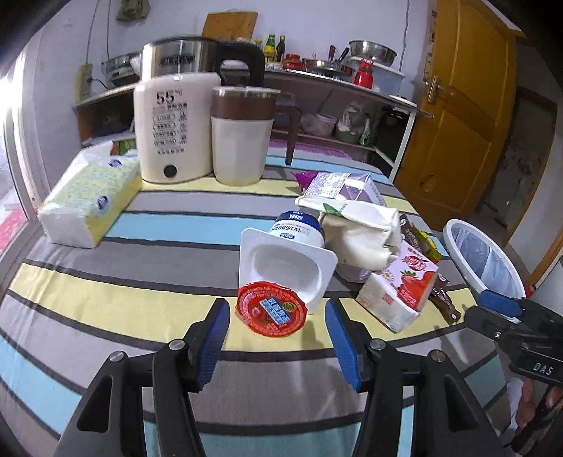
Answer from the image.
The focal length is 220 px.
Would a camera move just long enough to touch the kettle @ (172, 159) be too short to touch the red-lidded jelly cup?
No.
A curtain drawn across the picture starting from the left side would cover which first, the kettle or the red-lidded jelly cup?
The kettle.
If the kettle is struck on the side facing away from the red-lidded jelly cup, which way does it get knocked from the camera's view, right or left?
Right.
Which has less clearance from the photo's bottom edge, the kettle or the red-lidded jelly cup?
The red-lidded jelly cup.
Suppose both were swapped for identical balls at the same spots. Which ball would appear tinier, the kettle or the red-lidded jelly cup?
The kettle.
